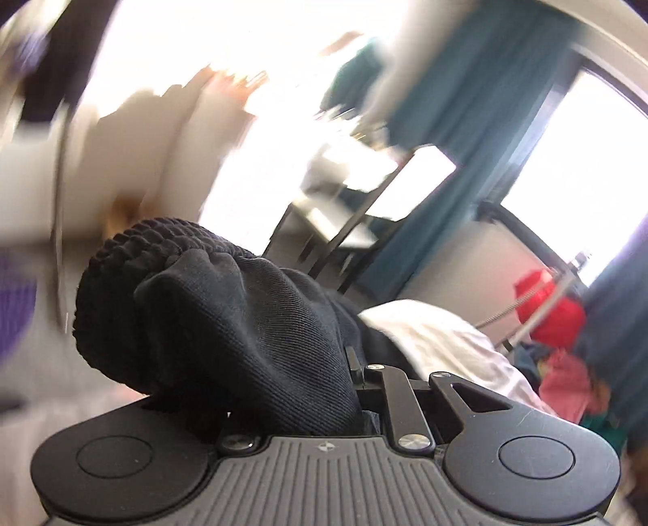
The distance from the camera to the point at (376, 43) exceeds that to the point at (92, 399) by 0.6 m.
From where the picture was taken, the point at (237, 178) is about 0.9 m away.
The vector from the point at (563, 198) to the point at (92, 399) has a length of 2.4 m.
